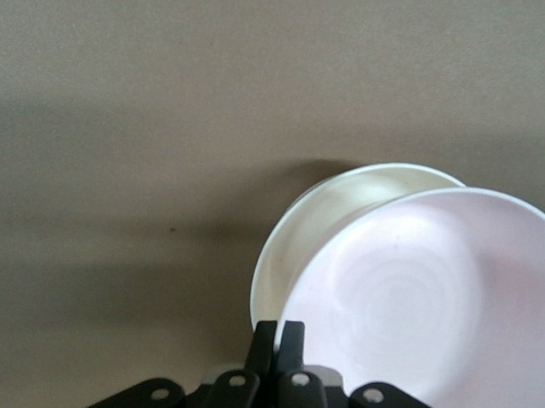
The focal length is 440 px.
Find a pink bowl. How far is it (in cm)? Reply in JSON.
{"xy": [440, 309], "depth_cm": 19.7}
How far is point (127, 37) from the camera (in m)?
0.192
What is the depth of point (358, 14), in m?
0.204
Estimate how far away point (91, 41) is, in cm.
19.0
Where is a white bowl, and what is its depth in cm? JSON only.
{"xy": [315, 223], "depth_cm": 19.0}
